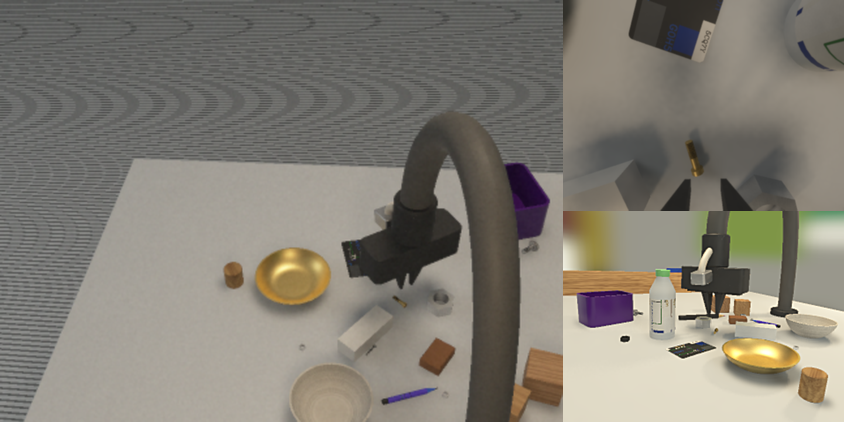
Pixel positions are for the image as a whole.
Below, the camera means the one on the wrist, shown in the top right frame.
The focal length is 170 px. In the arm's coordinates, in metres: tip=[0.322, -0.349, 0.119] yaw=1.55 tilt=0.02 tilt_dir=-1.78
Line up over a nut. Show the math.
Nut: pixel (767, 194)
Going straight down, the gripper lands at: (706, 153)
Offset right in the picture ≈ 0.039 m
Offset up in the picture ≈ -0.018 m
Picture right, in the arm's axes = (cos(yaw), sin(yaw)) = (cos(1.55), sin(1.55)) = (0.021, 1.000)
Picture up, in the arm's axes = (-sin(yaw), cos(yaw)) = (-1.000, 0.021)
Move = offset right · picture right + offset up · picture up = 0.039 · (0.021, 1.000) + (-0.018) · (-1.000, 0.021) = (0.019, 0.039) m
Goal = tip + move = (0.322, -0.349) + (0.019, 0.039) = (0.341, -0.310) m
Length of the move = √(0.019² + 0.039²) = 0.043 m
Lined up before the move (within 0.02 m)? 0.043 ≥ 0.02, so no
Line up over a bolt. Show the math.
Bolt: pixel (694, 159)
Going straight down, the gripper lands at: (706, 153)
Offset right in the picture ≈ -0.009 m
Offset up in the picture ≈ 0.000 m
Picture right, in the arm's axes = (cos(yaw), sin(yaw)) = (cos(1.55), sin(1.55)) = (0.021, 1.000)
Picture up, in the arm's axes = (-sin(yaw), cos(yaw)) = (-1.000, 0.021)
Move = offset right · picture right + offset up · picture up = -0.009 · (0.021, 1.000) + 0.000 · (-1.000, 0.021) = (0.000, -0.009) m
Goal = tip + move = (0.322, -0.349) + (0.000, -0.009) = (0.322, -0.358) m
Length of the move = √(0.000² + (-0.009)²) = 0.009 m
Lined up before the move (within 0.02 m)? 0.009 < 0.02, so yes
